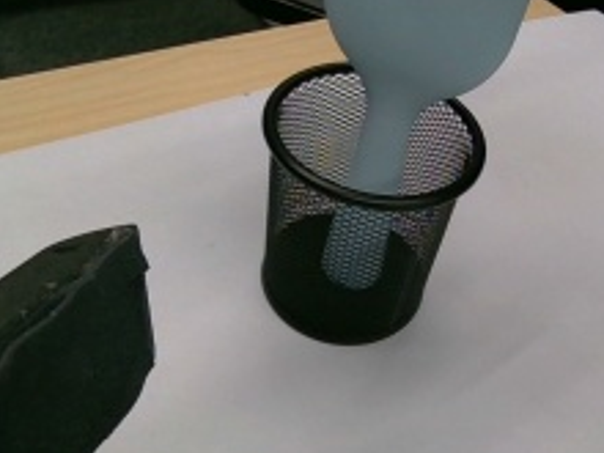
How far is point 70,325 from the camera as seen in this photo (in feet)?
0.24

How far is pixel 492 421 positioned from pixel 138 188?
0.22 metres

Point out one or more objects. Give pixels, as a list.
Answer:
- mesh (361, 212)

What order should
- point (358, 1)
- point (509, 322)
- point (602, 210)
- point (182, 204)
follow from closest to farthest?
1. point (358, 1)
2. point (509, 322)
3. point (182, 204)
4. point (602, 210)

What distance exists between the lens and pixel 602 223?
35.5 centimetres

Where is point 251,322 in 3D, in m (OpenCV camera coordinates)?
(-0.023, 0.046, 0.290)

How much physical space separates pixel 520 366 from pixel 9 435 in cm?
26.1

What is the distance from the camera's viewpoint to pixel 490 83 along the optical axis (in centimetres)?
45.1

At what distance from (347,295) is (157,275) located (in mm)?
100

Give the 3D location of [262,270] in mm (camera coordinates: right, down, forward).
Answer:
(-18, 22, 306)

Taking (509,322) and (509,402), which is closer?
(509,402)

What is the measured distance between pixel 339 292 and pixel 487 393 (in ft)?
0.29

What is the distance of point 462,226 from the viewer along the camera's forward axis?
13.53 inches

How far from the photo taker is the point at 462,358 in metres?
0.28

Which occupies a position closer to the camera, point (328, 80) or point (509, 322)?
point (328, 80)

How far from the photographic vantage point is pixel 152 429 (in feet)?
0.82

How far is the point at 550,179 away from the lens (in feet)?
1.25

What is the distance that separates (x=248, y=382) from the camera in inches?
10.54
